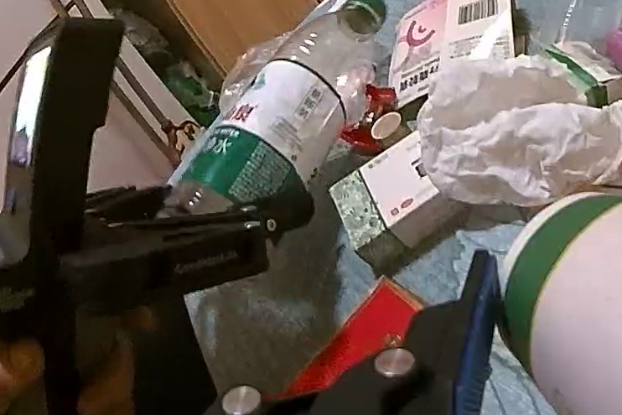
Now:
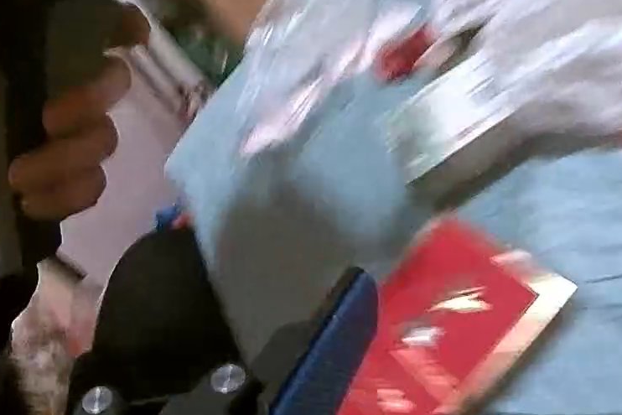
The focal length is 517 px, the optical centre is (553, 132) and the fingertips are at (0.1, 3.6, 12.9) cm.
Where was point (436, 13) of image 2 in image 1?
[390, 81]
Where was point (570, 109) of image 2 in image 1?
[495, 185]
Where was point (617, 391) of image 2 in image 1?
out of view
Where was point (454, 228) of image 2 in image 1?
[389, 295]
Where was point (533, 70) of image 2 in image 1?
[461, 150]
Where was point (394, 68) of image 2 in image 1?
[352, 132]
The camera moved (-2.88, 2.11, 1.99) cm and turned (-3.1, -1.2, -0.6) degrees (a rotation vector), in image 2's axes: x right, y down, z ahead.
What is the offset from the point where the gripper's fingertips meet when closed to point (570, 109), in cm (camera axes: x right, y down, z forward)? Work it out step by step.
Same point in image 1: (495, 185)
Lens distortion: small
Without the rotation = (495, 185) rotated by (3.1, 1.2, 0.6) degrees = (506, 156)
Shift in x = 506 - 570 = -64 px
Pixels from centre = 506 - 553 = -47 px
Depth = (focal length * move right - pixels from centre * move ahead) / shift = (517 * (-2.88) - (-47) * 1.99) / (-64) = (-1488.96 - (-93.53)) / (-64) = -1395.43 / (-64) = 21.8 cm
Right of the camera = (x - centre x) * depth / focal length = (570 - 553) * 21.8 / 517 = 0.7 cm
Down from the camera = (y - centre y) * depth / focal length = (109 - 132) * 21.8 / 517 = -1.0 cm
From the fingertips = (right, down, depth) - fingertips = (0.7, -1.0, 21.8) - (0.1, 3.6, 12.9) = (0.6, -4.6, 8.9) cm
If I closed now, would that point be between the fingertips? no
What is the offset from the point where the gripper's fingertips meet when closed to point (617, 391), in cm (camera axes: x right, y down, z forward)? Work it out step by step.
Same point in image 1: out of view, so can't triangulate
Estimated depth ≈ 15.4 cm
Right of the camera ≈ 2.1 cm
Down from the camera ≈ 8.5 cm
From the fingertips = (right, down, depth) - fingertips = (2.1, 8.5, 15.4) - (0.1, 3.6, 12.9) = (2.0, 4.9, 2.5) cm
If I closed now, would that point be between the fingertips? no
